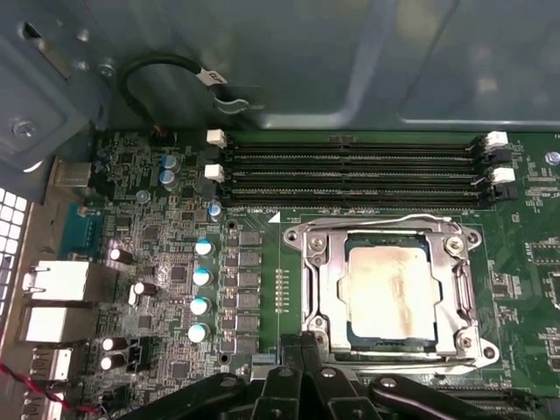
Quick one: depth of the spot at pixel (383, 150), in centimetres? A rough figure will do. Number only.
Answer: 19
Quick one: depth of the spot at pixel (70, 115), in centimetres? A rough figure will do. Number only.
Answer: 14
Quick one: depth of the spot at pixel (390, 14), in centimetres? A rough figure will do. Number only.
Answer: 13
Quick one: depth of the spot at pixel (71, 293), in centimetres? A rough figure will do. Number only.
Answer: 15
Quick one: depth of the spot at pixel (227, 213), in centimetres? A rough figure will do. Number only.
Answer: 19
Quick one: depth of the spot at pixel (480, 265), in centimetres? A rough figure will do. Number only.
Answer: 18
